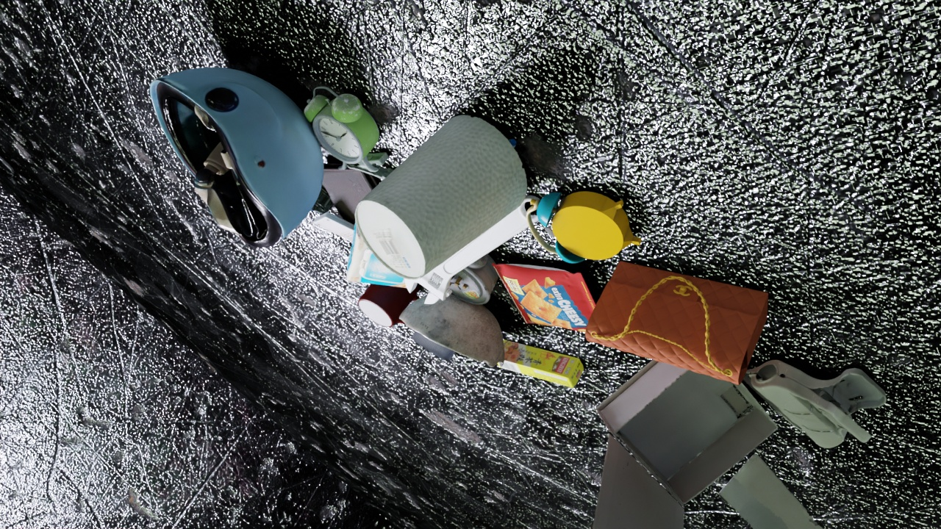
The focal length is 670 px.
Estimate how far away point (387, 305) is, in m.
1.121
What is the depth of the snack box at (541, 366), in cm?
110.0
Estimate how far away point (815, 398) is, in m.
0.756
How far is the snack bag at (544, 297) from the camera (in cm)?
93.0
